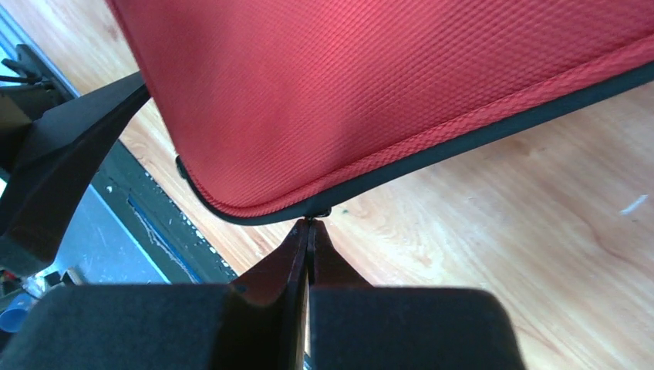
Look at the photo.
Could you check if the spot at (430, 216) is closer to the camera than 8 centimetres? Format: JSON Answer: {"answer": false}
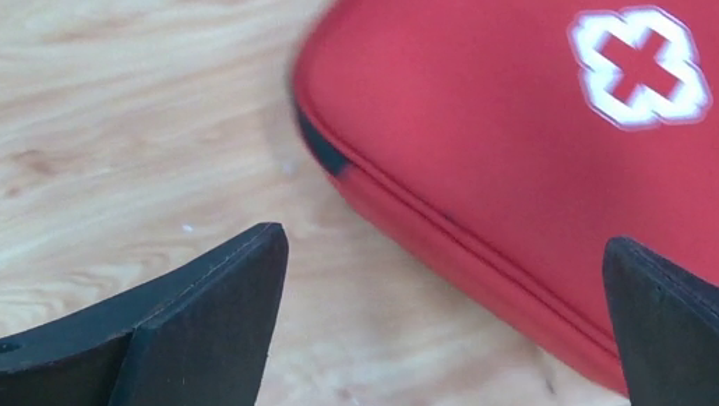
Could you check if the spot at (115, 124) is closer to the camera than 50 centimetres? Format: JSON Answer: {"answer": true}
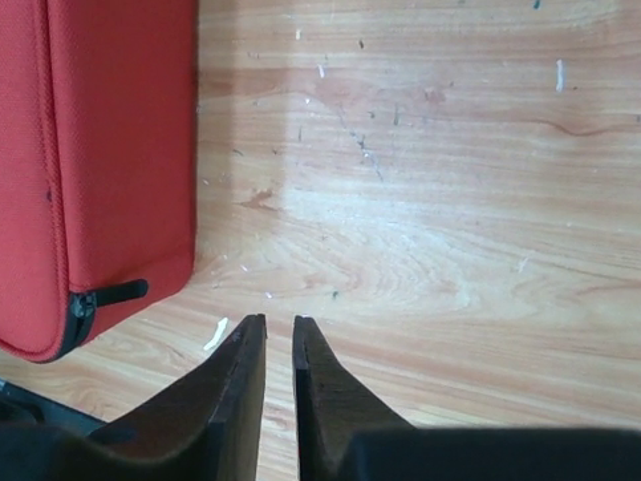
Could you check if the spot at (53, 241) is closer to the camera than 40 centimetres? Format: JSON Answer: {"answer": true}
